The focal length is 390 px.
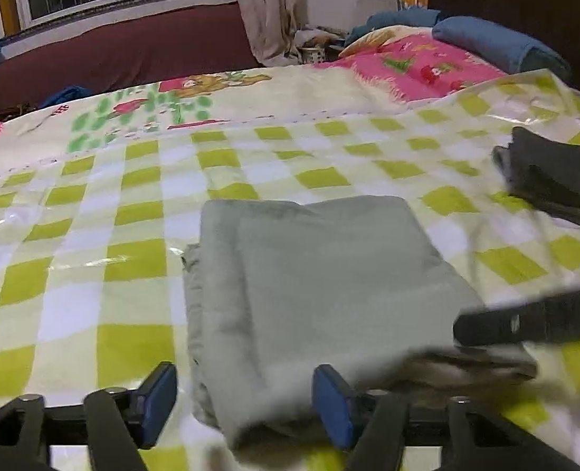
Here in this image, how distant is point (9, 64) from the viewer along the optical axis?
1.734 m

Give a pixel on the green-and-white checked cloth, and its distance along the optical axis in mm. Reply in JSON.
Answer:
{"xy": [114, 252], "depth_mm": 341}

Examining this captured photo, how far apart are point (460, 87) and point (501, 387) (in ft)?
2.478

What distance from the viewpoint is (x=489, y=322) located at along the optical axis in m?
0.154

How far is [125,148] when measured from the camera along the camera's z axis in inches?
24.44

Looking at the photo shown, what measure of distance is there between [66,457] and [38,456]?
14.0 cm

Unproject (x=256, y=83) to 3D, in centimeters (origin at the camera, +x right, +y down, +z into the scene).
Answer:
(-7.8, -40.1, 98.1)

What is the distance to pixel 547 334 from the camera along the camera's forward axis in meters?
0.126

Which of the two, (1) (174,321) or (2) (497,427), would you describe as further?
(1) (174,321)

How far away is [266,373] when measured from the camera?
0.581 feet

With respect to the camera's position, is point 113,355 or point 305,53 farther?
point 305,53

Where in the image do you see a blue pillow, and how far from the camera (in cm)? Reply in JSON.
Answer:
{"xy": [500, 44], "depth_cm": 75.1}

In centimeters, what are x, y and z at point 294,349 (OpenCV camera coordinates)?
(0.3, 6.1, 20.5)

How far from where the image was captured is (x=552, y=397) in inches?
8.01

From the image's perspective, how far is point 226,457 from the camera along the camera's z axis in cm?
16.8

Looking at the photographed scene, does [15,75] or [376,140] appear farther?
[15,75]

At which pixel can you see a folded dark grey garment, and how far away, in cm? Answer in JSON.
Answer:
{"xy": [573, 186], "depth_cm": 39.7}

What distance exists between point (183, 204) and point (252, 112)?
38.5 cm

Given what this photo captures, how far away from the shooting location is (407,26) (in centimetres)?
117.5

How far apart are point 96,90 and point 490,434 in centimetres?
231.5
